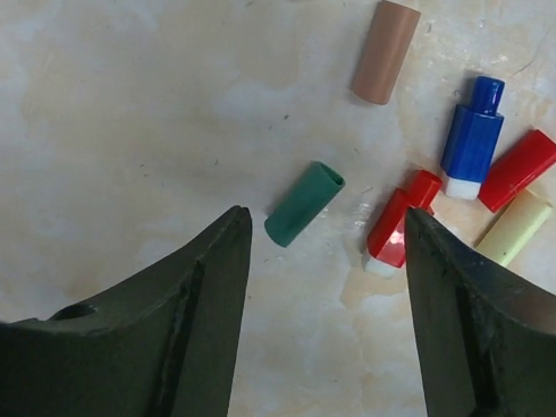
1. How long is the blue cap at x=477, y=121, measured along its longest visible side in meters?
0.033
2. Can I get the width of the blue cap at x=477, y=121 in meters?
0.015
